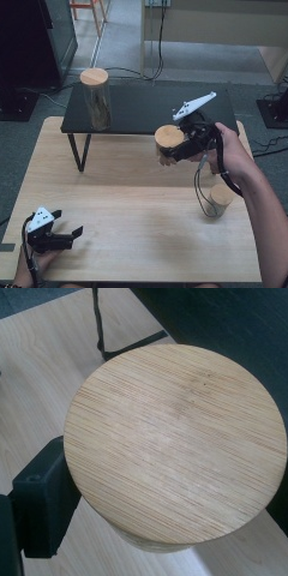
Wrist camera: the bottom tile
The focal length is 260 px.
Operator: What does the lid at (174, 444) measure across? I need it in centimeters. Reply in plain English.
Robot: The width of the lid at (174, 444) is 6.5 centimeters.
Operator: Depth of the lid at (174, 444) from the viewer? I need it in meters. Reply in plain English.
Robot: The camera sees the lid at (174, 444) at a depth of 0.077 meters.
